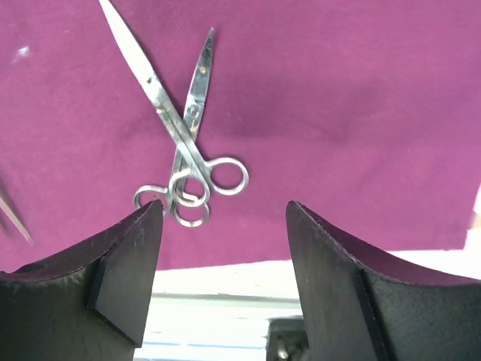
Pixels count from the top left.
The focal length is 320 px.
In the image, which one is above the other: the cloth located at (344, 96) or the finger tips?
the cloth located at (344, 96)
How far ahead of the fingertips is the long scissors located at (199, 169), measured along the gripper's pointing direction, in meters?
roughly 0.051 meters
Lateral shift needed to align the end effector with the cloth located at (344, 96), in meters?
right by 0.067 meters
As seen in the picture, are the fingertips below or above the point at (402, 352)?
above
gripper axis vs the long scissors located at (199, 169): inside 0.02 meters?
no
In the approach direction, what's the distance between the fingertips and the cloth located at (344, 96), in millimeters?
roughly 64 millimeters
